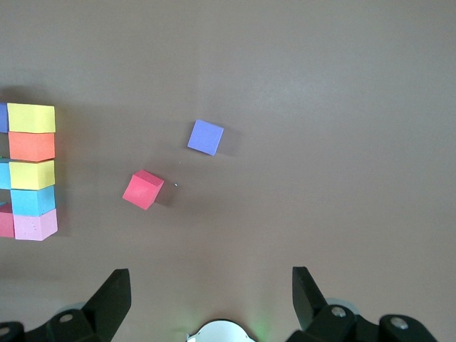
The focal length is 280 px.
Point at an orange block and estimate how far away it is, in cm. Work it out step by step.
Location: (27, 146)
Opposite edges: (30, 160), (32, 133)
Size in the image = sqrt((32 - 30)^2 + (160 - 133)^2) = 27 px
True size ≈ 6.0 cm
Distance from the camera = focal length * true size / size in the image = 280 * 6.0 / 27 = 62.2 cm
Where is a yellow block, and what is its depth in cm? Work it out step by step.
Location: (26, 117)
Opposite edges: (30, 132), (32, 105)
Size in the image = sqrt((32 - 30)^2 + (132 - 105)^2) = 27 px
True size ≈ 5.7 cm
Distance from the camera = focal length * true size / size in the image = 280 * 5.7 / 27 = 59.1 cm
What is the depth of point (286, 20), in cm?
58.6
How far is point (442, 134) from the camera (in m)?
0.620
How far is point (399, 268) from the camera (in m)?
0.685
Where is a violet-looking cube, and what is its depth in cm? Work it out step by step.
Location: (206, 133)
Opposite edges: (191, 132), (219, 142)
Size in the image = sqrt((219 - 191)^2 + (142 - 132)^2) = 30 px
True size ≈ 6.1 cm
Distance from the camera = focal length * true size / size in the image = 280 * 6.1 / 30 = 56.9 cm
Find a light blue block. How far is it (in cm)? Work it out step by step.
Location: (29, 202)
Opposite edges: (32, 190), (34, 216)
Size in the image = sqrt((34 - 32)^2 + (216 - 190)^2) = 26 px
True size ≈ 5.9 cm
Distance from the camera = focal length * true size / size in the image = 280 * 5.9 / 26 = 63.5 cm
